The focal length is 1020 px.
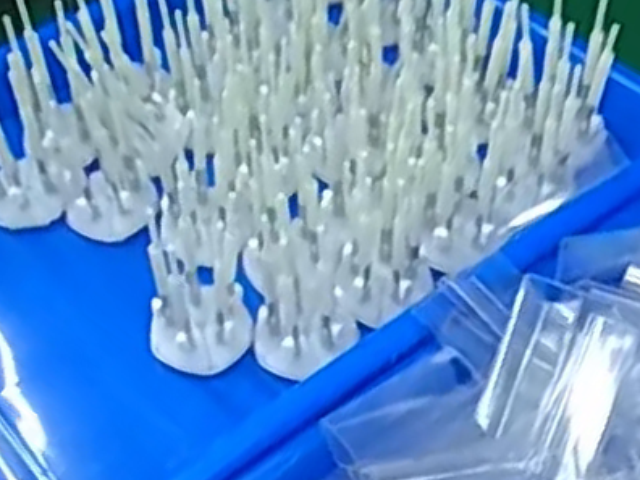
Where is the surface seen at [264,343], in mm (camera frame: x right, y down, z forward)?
(-22, 40, 381)

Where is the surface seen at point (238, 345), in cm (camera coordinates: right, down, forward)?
(-3.2, 4.0, 38.3)

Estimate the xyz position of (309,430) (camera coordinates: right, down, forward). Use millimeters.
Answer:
(-4, 65, 340)

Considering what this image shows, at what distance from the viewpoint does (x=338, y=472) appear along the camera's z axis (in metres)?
0.335

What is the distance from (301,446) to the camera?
337 millimetres

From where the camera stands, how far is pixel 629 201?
41.0 centimetres

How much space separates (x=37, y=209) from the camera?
0.429 metres

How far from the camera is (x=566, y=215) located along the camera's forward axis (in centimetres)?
40.1

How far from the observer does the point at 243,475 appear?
0.330 m

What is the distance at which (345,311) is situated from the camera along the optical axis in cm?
38.4

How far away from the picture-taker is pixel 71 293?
425 millimetres

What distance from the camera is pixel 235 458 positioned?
0.332 m
